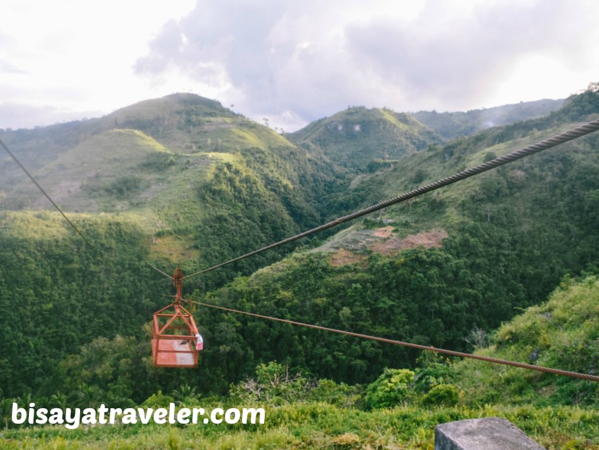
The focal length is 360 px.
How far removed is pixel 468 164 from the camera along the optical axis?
39.7m

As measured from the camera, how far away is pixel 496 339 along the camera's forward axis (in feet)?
47.9

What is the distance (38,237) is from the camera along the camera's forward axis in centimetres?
3441

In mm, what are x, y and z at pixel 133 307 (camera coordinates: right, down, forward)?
(-15340, 7601, 33324)

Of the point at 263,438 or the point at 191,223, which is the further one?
the point at 191,223

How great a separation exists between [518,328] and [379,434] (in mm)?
10900

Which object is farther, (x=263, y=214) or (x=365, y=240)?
(x=263, y=214)

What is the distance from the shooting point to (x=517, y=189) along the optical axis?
3173 centimetres

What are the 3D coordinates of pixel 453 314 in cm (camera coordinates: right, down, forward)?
(980, 573, 2345)

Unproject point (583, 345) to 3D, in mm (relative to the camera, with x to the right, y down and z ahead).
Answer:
(7213, 3070, 9404)

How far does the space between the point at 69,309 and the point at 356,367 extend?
25338 millimetres

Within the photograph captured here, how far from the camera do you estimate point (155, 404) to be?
1494cm

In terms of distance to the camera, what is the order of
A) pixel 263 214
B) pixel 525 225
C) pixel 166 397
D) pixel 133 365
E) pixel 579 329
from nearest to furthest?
pixel 579 329
pixel 166 397
pixel 133 365
pixel 525 225
pixel 263 214

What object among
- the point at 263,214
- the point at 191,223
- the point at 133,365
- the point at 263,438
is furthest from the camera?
the point at 263,214

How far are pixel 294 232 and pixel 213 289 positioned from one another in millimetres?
20504

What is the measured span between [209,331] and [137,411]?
14084mm

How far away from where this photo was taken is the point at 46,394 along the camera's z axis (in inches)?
971

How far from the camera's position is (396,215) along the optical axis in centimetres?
3441

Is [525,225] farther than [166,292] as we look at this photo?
No

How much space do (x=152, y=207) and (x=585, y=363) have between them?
4553cm

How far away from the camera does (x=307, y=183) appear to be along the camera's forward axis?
256ft

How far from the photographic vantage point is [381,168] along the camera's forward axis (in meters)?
67.4

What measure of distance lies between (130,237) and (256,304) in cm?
2084
